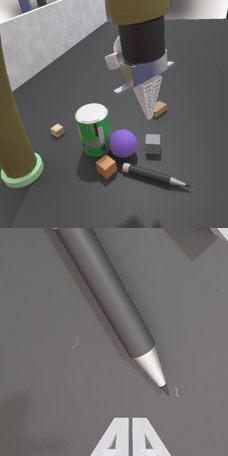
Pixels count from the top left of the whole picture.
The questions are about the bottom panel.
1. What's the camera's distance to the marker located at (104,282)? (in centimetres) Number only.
21.7
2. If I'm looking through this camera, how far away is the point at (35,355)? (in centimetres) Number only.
25.6
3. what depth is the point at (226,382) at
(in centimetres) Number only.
26.4
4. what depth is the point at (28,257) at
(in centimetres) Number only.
23.0
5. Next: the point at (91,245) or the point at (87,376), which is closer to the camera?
point at (91,245)
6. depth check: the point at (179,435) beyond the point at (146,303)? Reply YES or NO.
YES
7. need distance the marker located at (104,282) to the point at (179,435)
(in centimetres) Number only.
13.2
